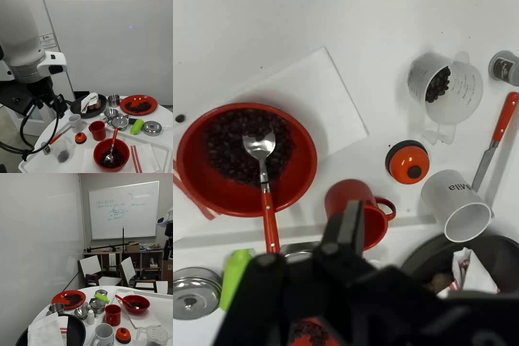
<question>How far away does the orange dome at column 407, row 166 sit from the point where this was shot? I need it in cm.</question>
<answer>Along the camera's viewing axis, the orange dome at column 407, row 166 is 52.9 cm out.</answer>
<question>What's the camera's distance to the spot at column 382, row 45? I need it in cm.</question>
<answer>Judging by eye, the spot at column 382, row 45 is 46.8 cm from the camera.</answer>
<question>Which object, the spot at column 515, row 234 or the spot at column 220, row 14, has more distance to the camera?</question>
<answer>From the camera's viewpoint, the farther of the spot at column 515, row 234 and the spot at column 220, row 14 is the spot at column 515, row 234.</answer>
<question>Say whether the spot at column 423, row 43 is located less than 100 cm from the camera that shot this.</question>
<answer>Yep.</answer>
